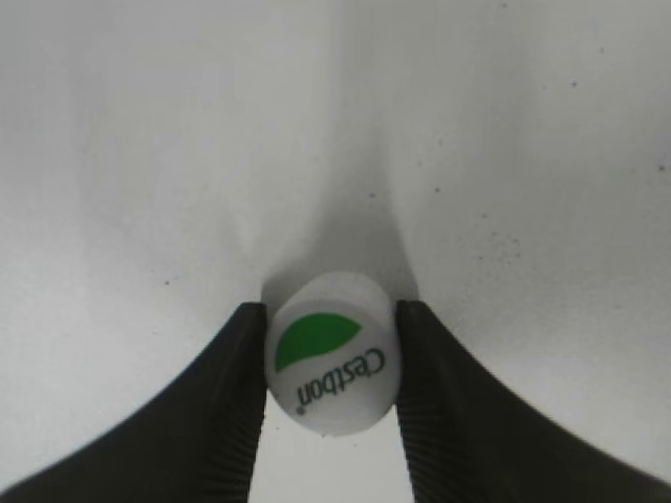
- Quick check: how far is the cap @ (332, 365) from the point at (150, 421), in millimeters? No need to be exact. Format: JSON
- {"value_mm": 43}
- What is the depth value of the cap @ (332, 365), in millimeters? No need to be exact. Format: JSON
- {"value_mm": 108}
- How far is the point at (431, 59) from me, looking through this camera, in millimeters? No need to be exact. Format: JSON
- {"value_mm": 99}
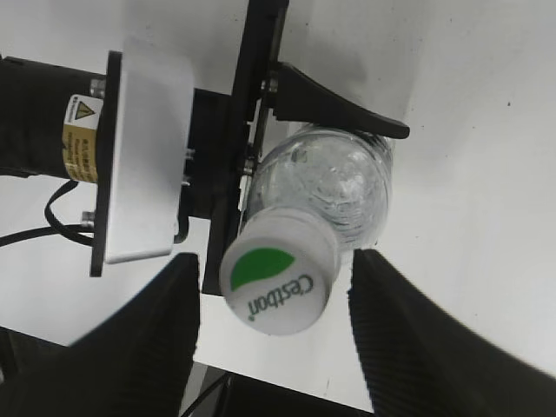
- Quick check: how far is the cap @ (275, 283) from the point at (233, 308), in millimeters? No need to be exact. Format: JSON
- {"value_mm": 17}
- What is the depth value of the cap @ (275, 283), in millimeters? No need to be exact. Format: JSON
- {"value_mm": 122}
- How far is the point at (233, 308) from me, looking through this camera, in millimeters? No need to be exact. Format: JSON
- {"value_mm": 129}
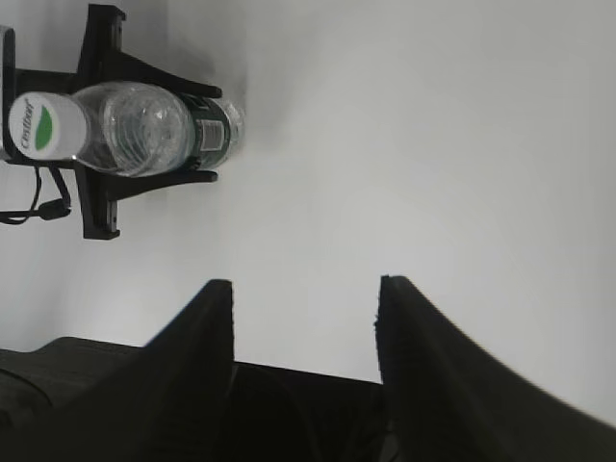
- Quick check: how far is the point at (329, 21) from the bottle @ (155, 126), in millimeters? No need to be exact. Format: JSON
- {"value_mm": 154}
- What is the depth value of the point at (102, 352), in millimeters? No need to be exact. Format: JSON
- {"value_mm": 462}
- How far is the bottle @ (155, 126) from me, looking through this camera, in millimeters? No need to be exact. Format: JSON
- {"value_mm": 286}
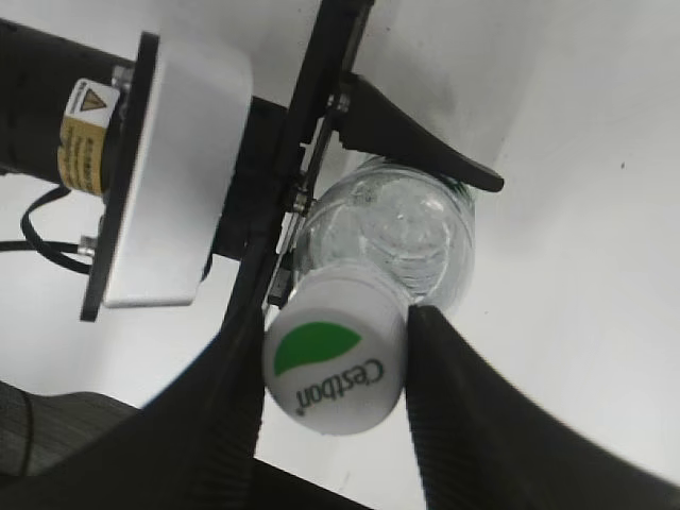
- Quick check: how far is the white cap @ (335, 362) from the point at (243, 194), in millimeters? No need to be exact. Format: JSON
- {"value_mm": 94}
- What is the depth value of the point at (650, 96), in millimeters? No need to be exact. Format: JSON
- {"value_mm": 237}
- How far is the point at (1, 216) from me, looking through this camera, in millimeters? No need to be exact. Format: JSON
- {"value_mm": 340}
